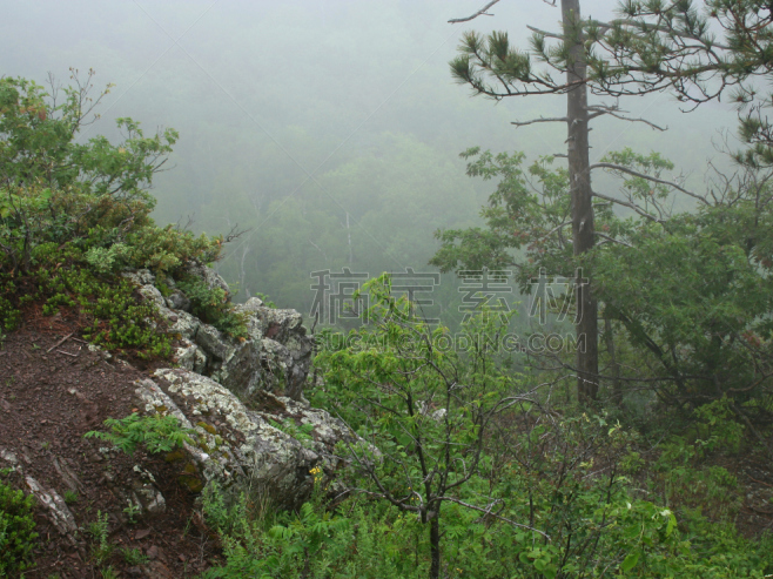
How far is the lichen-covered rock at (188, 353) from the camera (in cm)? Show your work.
Endpoints: (175, 352), (207, 363)
Actual size ~ 30.0 cm
Size in the image = sqrt((207 - 175)**2 + (363 - 352)**2) = 34 px
Focal length ~ 490 px
Distance from the camera = focal length * actual size / size in the image = 490 * 30.0 / 34 = 432.4 cm
